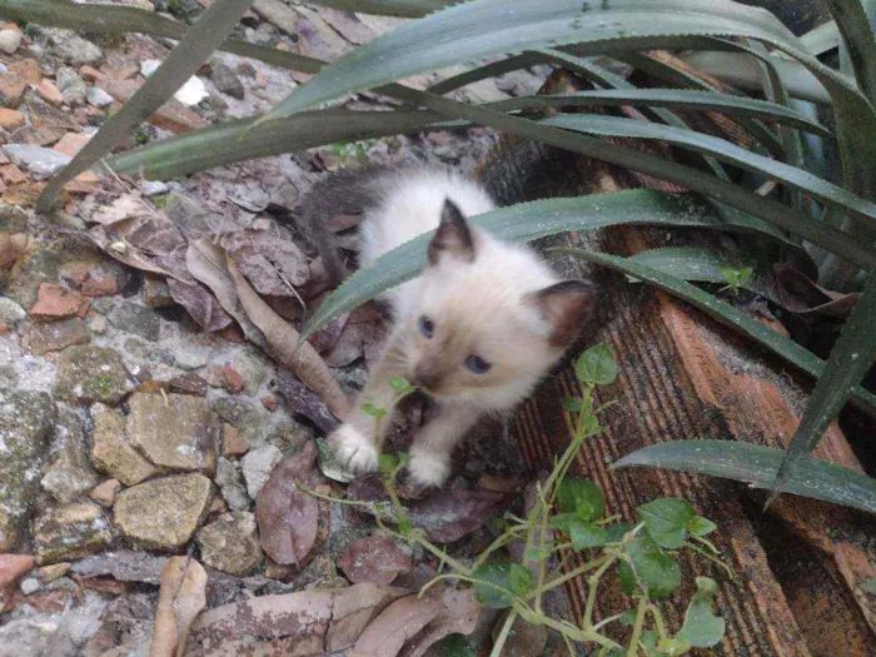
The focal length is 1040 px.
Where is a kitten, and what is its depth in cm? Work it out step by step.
Pixel: (457, 318)
Edge pixels: (434, 483), (474, 183)
Span in the image = √((474 − 434)² + (483 − 183)²) = 303 px
Actual span ≈ 14.4 cm
Distance = focal length × actual span ÷ span in the image = 1040 × 14.4 ÷ 303 = 49.4 cm
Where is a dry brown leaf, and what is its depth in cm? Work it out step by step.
Pixel: (293, 622)
Edge pixels: (195, 637), (408, 592)
Span in the image = √((408 − 195)² + (637 − 592)²) = 218 px
Actual span ≈ 8.9 cm
Distance = focal length × actual span ÷ span in the image = 1040 × 8.9 ÷ 218 = 42.5 cm
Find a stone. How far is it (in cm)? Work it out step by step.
Pixel: (164, 511)
Edge pixels: (119, 527), (212, 492)
Span in the image = √((212 − 119)² + (527 − 492)²) = 99 px
Actual span ≈ 4.1 cm
Distance = focal length × actual span ÷ span in the image = 1040 × 4.1 ÷ 99 = 43.1 cm
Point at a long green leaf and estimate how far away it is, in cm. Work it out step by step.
Pixel: (523, 230)
Edge pixels: (302, 332), (745, 227)
Span in the image = √((745 − 302)² + (332 − 227)²) = 455 px
Actual span ≈ 21.0 cm
Distance = focal length × actual span ÷ span in the image = 1040 × 21.0 ÷ 455 = 48.0 cm
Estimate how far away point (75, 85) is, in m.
0.564
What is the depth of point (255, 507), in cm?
45.8
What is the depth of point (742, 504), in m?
0.420
